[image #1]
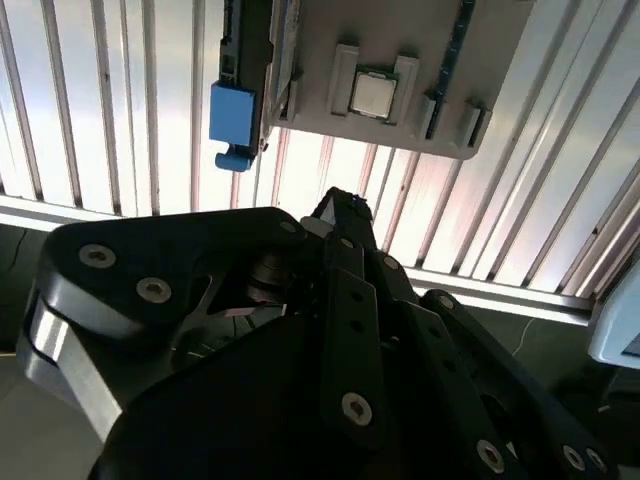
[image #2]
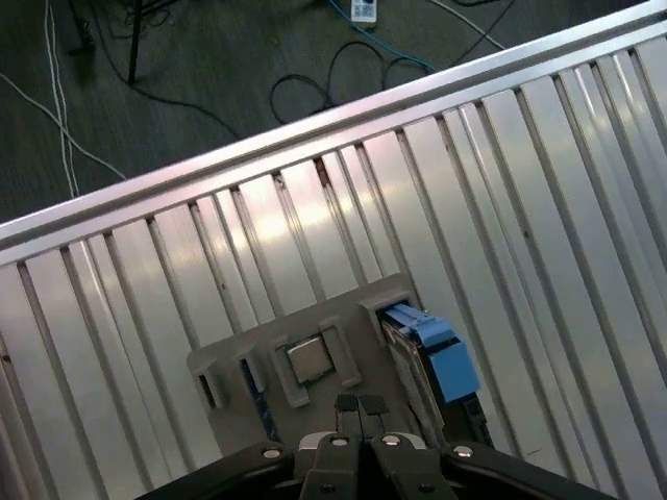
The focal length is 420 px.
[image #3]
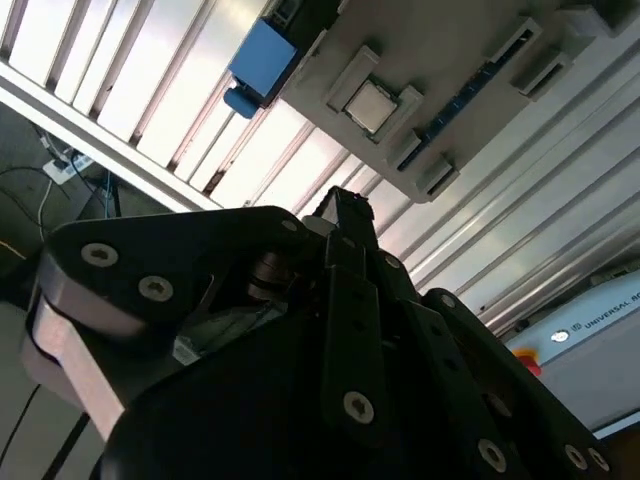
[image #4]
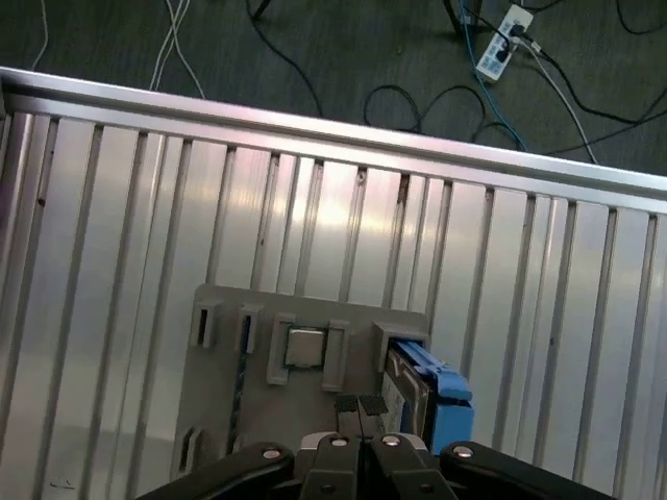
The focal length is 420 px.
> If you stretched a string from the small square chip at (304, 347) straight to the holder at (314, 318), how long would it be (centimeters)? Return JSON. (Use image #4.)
{"value_cm": 2.6}
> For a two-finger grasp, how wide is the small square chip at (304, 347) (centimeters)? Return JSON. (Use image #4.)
{"value_cm": 3.0}
